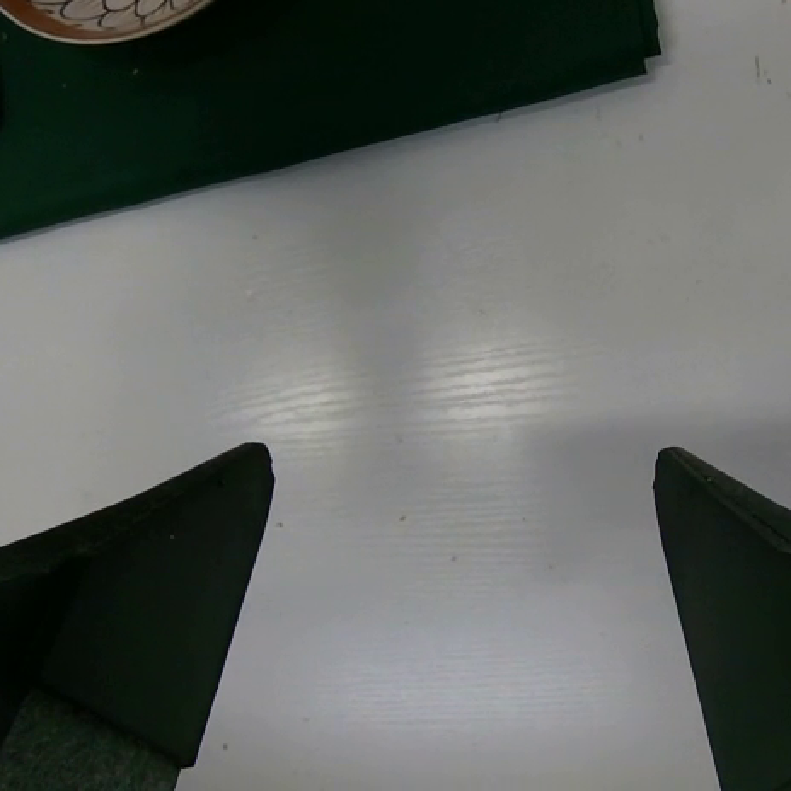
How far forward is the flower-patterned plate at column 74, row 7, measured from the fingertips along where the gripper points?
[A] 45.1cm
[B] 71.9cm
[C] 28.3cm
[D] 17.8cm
[C]
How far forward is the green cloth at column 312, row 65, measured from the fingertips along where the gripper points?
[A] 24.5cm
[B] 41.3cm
[A]
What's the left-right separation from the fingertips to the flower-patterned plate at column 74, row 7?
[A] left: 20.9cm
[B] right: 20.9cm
[A]
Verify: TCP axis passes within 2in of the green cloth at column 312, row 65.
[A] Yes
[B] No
[B]
